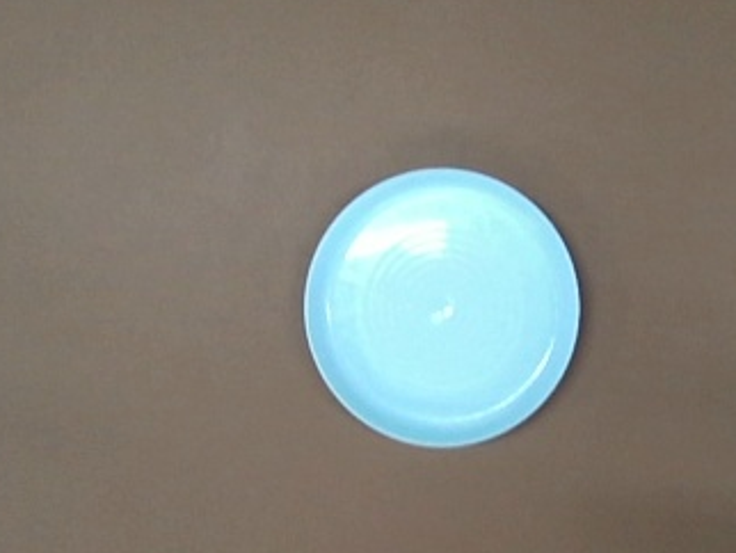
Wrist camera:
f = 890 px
Input: Along the viewing direction, how far away is the blue plate located at <440, 307>?
A. 382 millimetres
B. 968 millimetres
C. 608 millimetres
D. 240 millimetres
Output: C
Input: Guess how far pixel <632, 179> is from the lens.
A. 81 millimetres
B. 586 millimetres
C. 157 millimetres
D. 303 millimetres
Output: B
Input: distance camera pixel <504, 517>
A. 234 millimetres
B. 599 millimetres
C. 958 millimetres
D. 374 millimetres
Output: B
Input: If I'm looking through this camera, how far away is pixel <410, 433>?
A. 140 millimetres
B. 602 millimetres
C. 290 millimetres
Output: B
